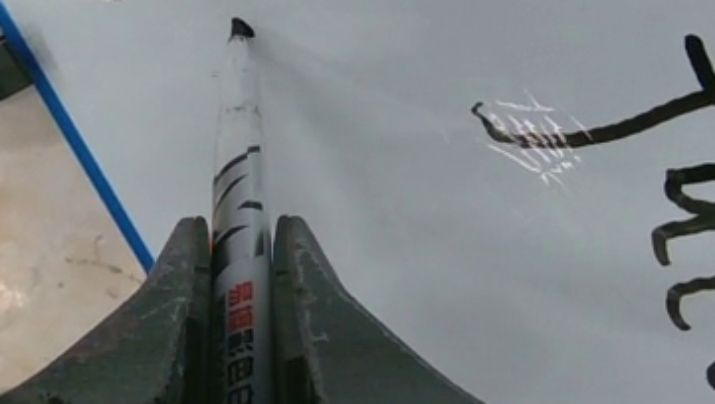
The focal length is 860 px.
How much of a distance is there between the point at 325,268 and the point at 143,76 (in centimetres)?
10.8

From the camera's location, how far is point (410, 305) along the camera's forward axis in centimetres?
20.0

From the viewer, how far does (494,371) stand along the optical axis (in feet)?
0.649

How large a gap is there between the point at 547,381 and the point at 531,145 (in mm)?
57

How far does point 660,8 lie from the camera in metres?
0.138

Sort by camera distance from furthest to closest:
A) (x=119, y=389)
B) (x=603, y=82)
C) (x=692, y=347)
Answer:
(x=692, y=347)
(x=603, y=82)
(x=119, y=389)

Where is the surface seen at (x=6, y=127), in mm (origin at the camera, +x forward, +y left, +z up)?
(247, 106, 22)

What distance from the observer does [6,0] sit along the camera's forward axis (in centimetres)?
21.5

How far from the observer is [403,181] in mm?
182

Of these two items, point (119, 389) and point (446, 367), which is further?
point (446, 367)

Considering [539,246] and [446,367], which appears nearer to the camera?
[539,246]

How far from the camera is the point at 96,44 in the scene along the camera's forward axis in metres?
0.205

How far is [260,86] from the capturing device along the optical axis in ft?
0.613

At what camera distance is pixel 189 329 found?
0.302 feet

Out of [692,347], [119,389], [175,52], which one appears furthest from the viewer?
[175,52]

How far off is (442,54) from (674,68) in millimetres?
40

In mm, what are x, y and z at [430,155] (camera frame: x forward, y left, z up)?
(175, -14, 10)

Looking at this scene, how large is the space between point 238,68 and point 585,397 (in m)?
0.100

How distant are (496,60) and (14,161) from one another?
160 mm

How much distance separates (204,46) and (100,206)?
9.4 centimetres

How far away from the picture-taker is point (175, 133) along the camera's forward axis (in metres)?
0.209

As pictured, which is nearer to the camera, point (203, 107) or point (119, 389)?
point (119, 389)

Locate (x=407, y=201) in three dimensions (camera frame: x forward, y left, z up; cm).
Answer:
(18.5, -1.0, 0.1)
